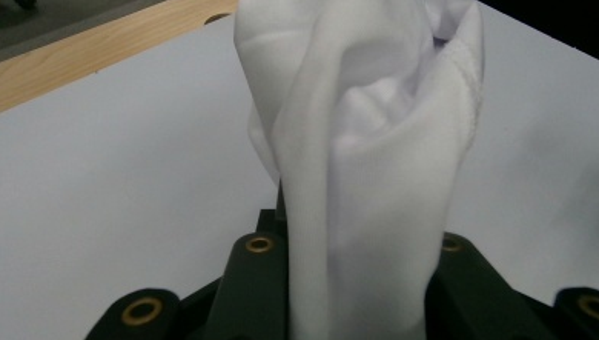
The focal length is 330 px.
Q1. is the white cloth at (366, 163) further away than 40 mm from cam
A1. yep

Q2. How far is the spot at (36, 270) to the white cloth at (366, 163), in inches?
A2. 8.7 in

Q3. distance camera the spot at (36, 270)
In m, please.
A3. 0.196 m

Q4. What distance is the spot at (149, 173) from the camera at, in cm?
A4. 23.8 cm

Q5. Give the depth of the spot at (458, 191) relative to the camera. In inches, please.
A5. 9.7 in

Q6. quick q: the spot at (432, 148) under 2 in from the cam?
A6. nope

